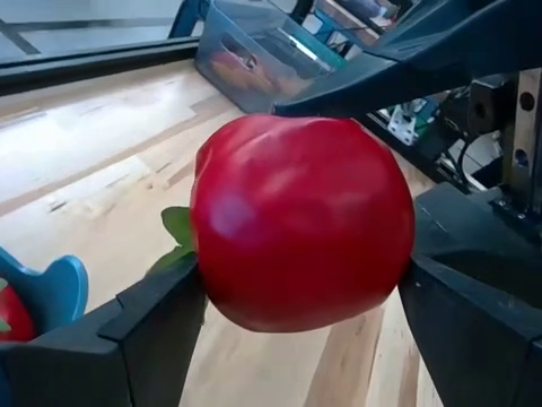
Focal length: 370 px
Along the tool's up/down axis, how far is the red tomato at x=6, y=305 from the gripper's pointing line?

down 2.8 cm

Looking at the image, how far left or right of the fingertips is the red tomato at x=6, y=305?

left 11.3 cm

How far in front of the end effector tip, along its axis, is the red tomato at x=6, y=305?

2.1 cm

